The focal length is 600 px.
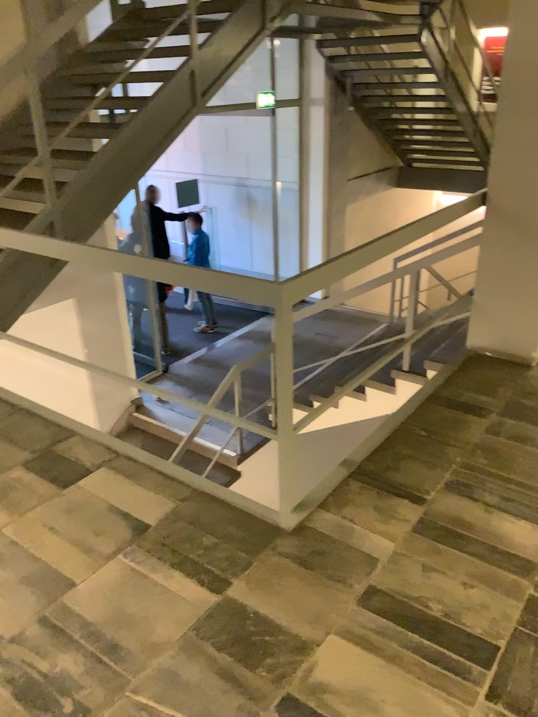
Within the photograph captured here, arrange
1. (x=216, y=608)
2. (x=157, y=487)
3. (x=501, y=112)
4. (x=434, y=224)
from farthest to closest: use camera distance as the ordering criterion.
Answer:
(x=501, y=112) → (x=434, y=224) → (x=157, y=487) → (x=216, y=608)

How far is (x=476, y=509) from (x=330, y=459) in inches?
22.9

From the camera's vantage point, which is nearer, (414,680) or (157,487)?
(414,680)

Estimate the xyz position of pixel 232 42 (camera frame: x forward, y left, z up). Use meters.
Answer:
(4.22, 0.25, 2.19)

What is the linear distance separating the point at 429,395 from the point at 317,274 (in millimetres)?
1276

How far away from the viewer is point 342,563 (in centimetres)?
197

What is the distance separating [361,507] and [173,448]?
80 cm

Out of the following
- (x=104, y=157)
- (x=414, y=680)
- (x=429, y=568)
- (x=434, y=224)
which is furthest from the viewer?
(x=104, y=157)

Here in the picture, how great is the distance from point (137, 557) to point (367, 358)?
130 centimetres

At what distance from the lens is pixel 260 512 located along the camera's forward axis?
7.21ft

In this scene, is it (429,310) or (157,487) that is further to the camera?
(429,310)

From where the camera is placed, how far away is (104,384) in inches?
105

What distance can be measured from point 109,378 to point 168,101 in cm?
232

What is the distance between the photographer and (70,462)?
8.35 feet

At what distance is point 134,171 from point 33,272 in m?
0.99

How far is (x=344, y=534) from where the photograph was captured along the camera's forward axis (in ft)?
6.87

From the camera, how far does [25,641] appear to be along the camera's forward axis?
1.72m

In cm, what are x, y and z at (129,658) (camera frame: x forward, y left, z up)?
(167, 39, -86)

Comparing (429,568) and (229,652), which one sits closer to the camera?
(229,652)

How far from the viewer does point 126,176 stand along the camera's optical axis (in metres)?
3.82

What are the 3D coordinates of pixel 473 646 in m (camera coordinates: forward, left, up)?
(1.66, -0.57, -0.82)

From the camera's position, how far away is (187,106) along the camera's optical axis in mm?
4160

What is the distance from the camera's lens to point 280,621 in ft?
5.77
